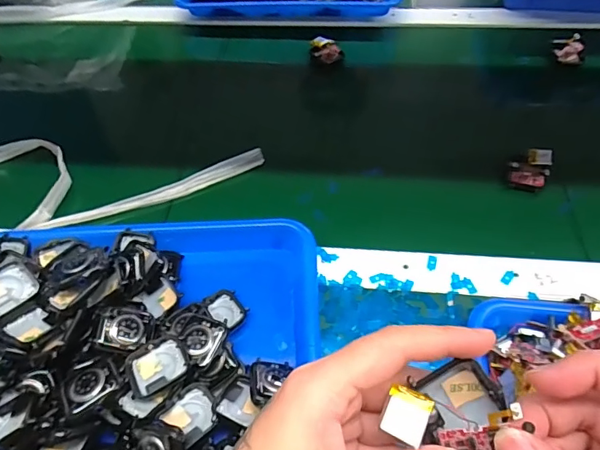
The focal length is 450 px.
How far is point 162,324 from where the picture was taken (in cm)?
37.1

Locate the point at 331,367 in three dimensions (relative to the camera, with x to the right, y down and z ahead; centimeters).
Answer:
(1.3, 5.9, 18.8)

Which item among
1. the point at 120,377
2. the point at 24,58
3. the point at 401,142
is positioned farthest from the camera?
the point at 401,142

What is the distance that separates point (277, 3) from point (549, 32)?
406 mm

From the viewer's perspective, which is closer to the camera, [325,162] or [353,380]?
[353,380]

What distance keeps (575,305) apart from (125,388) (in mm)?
350

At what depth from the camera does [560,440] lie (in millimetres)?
196

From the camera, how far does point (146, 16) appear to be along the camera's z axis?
0.670 m

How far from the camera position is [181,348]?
34.5cm

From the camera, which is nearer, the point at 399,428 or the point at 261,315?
the point at 399,428

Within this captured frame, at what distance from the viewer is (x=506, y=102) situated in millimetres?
710

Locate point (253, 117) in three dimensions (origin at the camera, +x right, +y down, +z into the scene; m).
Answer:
(-0.206, -0.476, 2.015)

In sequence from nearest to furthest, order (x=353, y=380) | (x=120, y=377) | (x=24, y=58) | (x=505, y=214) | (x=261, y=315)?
(x=353, y=380)
(x=120, y=377)
(x=261, y=315)
(x=505, y=214)
(x=24, y=58)

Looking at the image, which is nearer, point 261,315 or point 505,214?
point 261,315

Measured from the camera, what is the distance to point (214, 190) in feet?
1.609

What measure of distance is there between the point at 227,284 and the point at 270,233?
2.47 inches

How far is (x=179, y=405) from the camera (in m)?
0.336

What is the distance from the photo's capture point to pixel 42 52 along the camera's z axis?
30.91 inches

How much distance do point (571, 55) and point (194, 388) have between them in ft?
1.944

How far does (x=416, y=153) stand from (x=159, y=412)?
96.1 centimetres

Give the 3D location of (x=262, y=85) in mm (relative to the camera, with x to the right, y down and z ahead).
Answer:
(-157, -587, 1916)

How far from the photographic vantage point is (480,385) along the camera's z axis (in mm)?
210
